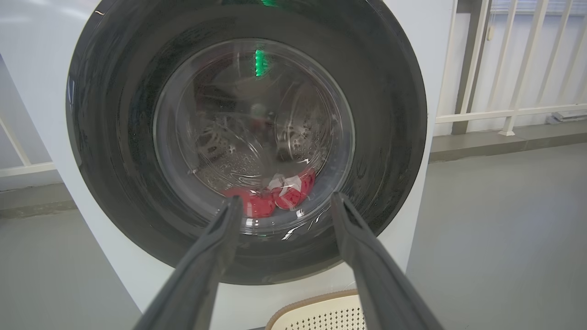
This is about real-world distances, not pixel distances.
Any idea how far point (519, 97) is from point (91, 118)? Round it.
Around 172 centimetres.
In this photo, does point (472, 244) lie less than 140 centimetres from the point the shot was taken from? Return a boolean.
True
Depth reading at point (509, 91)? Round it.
Around 117 centimetres.
